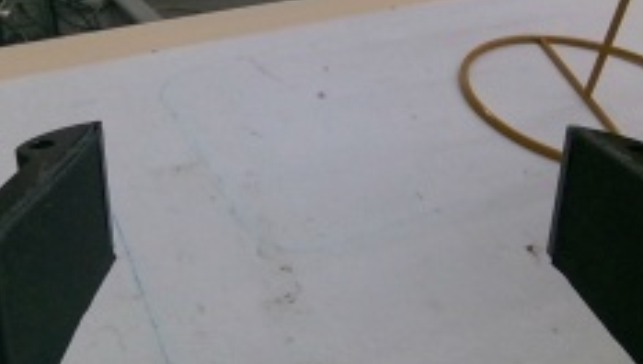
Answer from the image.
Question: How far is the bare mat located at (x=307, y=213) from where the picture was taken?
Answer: I'd estimate 29.9 cm.

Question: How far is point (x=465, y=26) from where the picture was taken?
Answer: I'd estimate 47.0 cm.

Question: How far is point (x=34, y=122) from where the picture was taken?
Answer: I'd estimate 33.7 cm.

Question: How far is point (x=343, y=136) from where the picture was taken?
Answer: I'd estimate 34.8 cm.

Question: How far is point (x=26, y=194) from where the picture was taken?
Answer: I'd estimate 7.3 cm.

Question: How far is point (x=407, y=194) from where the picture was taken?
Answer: I'd estimate 31.6 cm.

